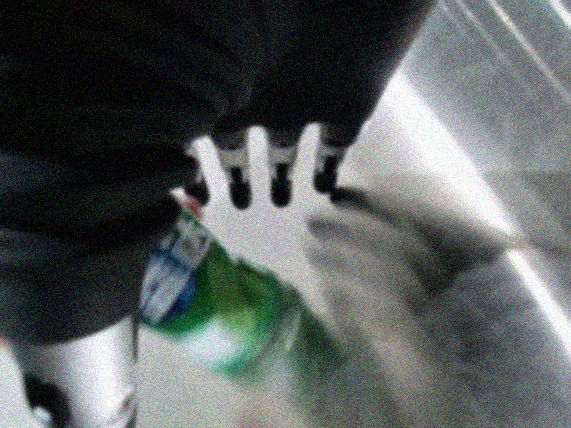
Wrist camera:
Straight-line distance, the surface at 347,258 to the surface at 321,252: 1.7 centimeters.
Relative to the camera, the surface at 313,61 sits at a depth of 6.3 centimeters.
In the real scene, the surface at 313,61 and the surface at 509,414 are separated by 17.9 centimeters, point to point.
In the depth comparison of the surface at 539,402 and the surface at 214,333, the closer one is the surface at 214,333.
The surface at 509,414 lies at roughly 13.7 centimeters from the camera.
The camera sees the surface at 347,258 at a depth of 19.0 centimeters.
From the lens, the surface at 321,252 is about 19.7 centimeters away.
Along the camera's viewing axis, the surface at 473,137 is 19.0 centimeters out.
